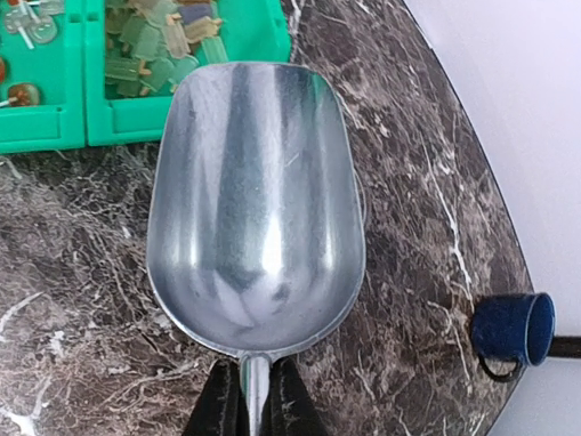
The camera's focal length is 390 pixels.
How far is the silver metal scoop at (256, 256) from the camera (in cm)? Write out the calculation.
True size ≈ 5.5 cm
Opposite edges: (147, 256), (364, 256)
Size in the image = 364 - 147 = 217 px
Distance from the camera = focal length × true size / size in the image = 390 × 5.5 / 217 = 9.9 cm
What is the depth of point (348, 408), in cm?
31.6
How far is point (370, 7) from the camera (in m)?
0.44
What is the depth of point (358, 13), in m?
0.42
